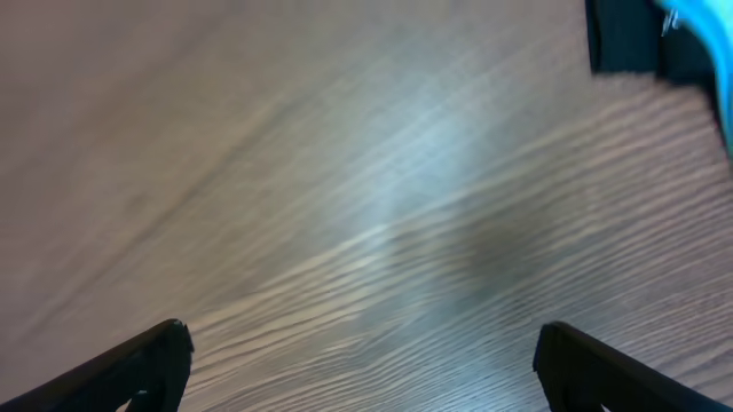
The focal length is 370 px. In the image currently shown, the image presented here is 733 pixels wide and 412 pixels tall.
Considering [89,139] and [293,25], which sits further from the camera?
[89,139]

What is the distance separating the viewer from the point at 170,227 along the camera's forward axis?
323mm

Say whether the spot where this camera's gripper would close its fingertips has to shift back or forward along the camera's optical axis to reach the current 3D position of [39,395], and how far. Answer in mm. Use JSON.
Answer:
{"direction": "back", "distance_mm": 37}

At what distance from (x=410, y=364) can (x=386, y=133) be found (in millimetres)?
174

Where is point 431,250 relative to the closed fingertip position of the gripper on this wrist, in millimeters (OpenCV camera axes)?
(50, -1, 177)

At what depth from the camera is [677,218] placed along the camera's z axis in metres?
0.235

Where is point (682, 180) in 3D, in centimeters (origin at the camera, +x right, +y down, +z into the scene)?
(20.3, -1.5, 23.4)

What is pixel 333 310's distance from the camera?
0.952 ft

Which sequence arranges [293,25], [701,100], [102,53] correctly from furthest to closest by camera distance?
[102,53]
[293,25]
[701,100]

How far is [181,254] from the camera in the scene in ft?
1.055

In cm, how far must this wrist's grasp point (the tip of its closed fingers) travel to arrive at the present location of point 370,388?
21.8

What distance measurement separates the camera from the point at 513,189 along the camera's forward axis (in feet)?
0.846

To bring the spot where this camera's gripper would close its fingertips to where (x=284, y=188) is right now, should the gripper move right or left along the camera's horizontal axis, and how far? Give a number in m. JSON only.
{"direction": "left", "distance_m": 0.063}

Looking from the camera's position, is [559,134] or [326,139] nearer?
[559,134]

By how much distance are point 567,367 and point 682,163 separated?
228 millimetres

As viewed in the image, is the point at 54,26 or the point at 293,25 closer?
the point at 293,25

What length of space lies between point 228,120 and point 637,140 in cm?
29.9

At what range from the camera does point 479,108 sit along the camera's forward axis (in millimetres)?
262

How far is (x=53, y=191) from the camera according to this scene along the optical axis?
0.353m

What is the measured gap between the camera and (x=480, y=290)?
26.5 centimetres

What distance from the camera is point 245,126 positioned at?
304 mm

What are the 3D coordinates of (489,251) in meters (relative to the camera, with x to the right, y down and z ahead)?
(0.089, 0.033, 0.263)

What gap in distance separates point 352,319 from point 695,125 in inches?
10.41

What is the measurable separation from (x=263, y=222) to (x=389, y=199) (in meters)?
0.105

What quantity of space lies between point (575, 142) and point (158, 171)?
1.088ft

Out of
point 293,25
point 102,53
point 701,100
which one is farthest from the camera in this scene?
point 102,53

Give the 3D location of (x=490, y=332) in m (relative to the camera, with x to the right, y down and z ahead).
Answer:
(0.091, 0.091, 0.264)
